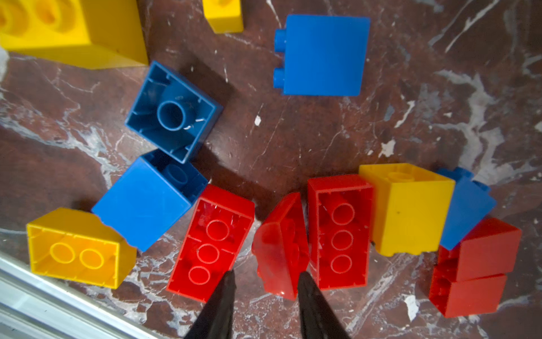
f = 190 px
Q: By how much should the gripper move forward to bring its tips level with the red-lego bin at pixel [223, 218]?
A: 0.9 inches
Q: How far ahead of the fingertips, in the direction they point, is the yellow lego at pixel [78, 250]?
A: 0.6 inches
Q: the depth at the yellow brick at pixel [223, 13]?
A: 3.2 inches
